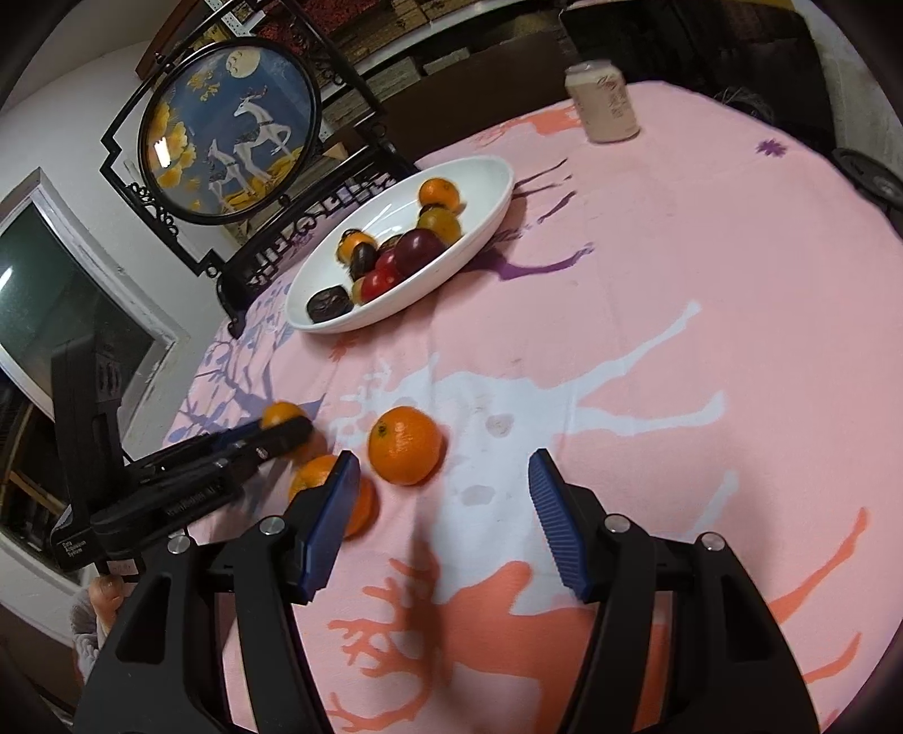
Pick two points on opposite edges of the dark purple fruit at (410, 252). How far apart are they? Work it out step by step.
Actual size: about 3.6 cm
Opposite edges: (395, 264), (436, 234)
Size in the image = sqrt((436 - 395)^2 + (264 - 234)^2) = 51 px
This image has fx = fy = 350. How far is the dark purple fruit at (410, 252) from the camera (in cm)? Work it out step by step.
Depth = focal length * actual size / size in the image = 350 * 3.6 / 51 = 24.7 cm
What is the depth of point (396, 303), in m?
0.23
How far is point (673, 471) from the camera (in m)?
0.11
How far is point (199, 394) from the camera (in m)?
0.45
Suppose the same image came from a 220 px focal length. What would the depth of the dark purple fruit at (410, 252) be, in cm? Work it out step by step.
Depth = focal length * actual size / size in the image = 220 * 3.6 / 51 = 15.5 cm
